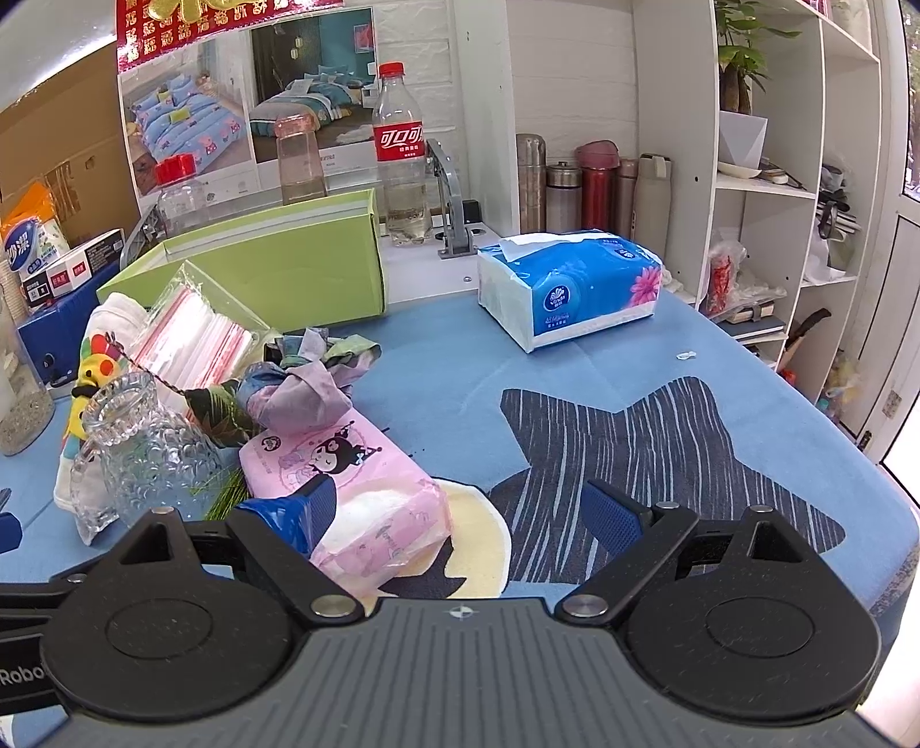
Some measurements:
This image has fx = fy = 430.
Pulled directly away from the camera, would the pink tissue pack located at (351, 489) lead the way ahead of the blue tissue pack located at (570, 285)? No
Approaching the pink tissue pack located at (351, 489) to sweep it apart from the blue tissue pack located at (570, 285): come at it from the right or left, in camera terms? Right
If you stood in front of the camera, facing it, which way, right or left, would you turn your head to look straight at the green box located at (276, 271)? Right
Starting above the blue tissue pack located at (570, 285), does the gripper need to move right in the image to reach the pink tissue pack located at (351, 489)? No
